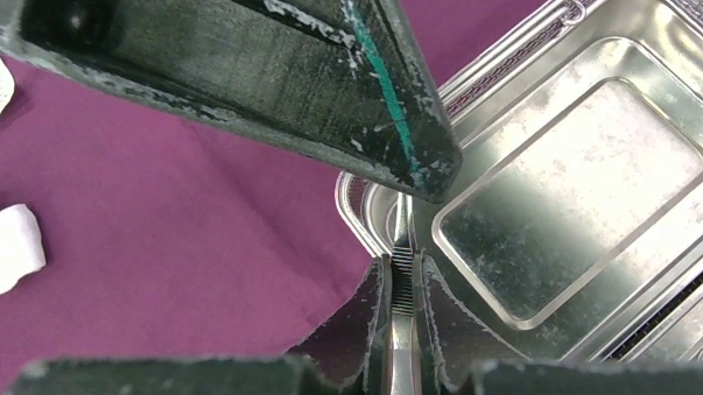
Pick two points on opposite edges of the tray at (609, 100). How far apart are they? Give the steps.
True size ≈ 16.8 cm
Edge pixels: (493, 47), (697, 276)
Apparent size = sqrt((697 - 493)^2 + (276 - 47)^2) = 307 px
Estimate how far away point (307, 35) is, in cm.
9.5
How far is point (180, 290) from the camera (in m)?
0.341
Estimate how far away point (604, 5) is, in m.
0.317
